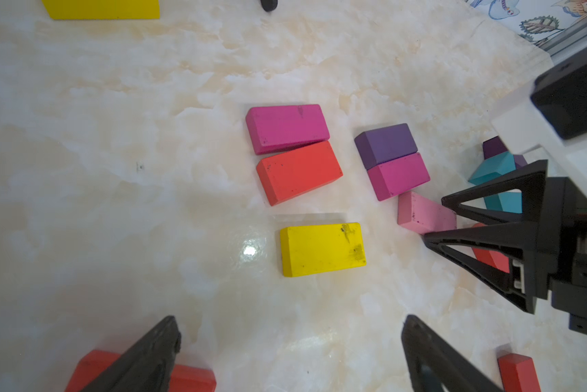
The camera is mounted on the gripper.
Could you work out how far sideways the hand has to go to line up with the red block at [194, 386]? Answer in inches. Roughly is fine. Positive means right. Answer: -2
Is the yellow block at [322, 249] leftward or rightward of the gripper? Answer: right
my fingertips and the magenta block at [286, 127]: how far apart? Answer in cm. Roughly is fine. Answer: 12
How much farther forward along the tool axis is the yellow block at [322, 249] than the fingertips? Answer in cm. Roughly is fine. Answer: 6
